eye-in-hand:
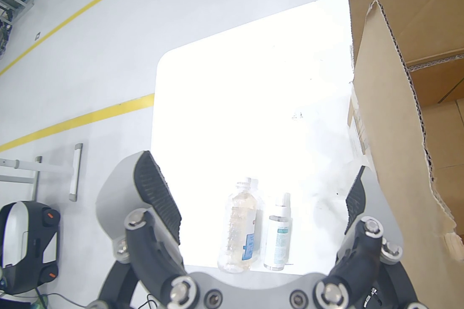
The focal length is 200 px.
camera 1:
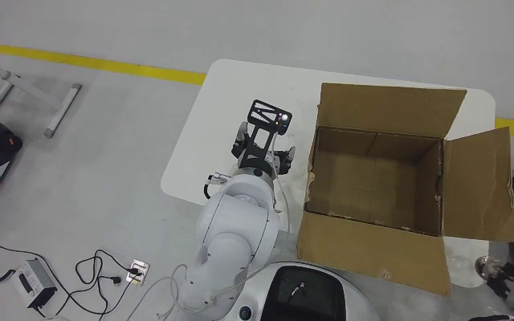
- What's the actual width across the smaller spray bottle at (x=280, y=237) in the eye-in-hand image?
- about 4.4 centimeters
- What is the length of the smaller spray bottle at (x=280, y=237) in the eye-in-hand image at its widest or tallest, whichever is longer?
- about 13.9 centimeters
